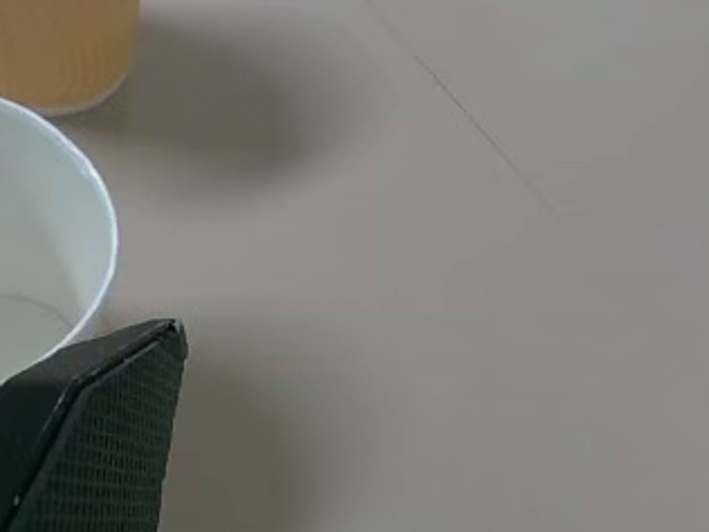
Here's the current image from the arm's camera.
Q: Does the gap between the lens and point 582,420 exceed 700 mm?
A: no
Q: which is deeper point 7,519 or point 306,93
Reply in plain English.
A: Of the pair point 7,519 and point 306,93, the one farther out is point 306,93.
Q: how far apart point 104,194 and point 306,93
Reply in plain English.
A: distance from point 104,194 to point 306,93 is roughly 137 mm
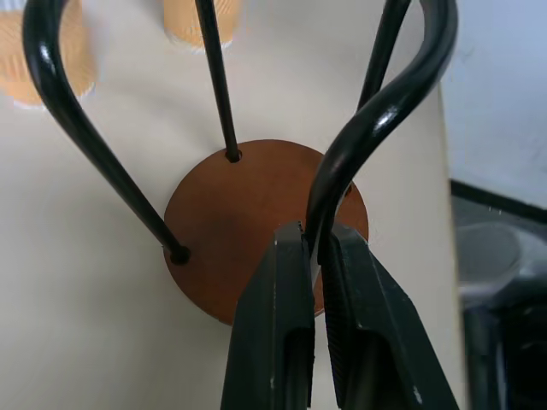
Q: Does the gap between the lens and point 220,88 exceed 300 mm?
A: no
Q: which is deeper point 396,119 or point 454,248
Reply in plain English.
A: Of the pair point 396,119 and point 454,248, the one farther out is point 454,248.
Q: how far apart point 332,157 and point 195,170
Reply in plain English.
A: distance from point 332,157 to point 195,170 is roughly 148 mm
